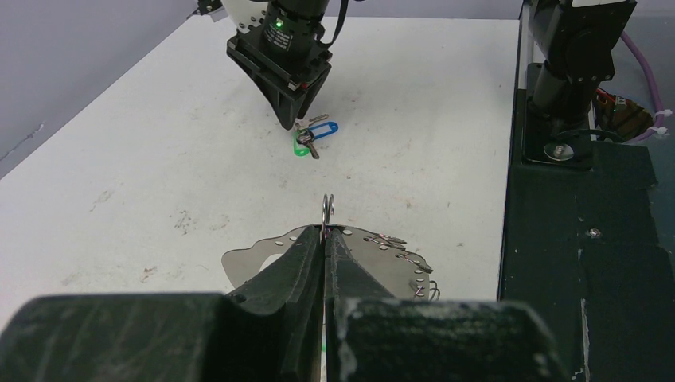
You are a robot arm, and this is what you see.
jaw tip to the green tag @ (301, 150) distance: 32.3 centimeters.
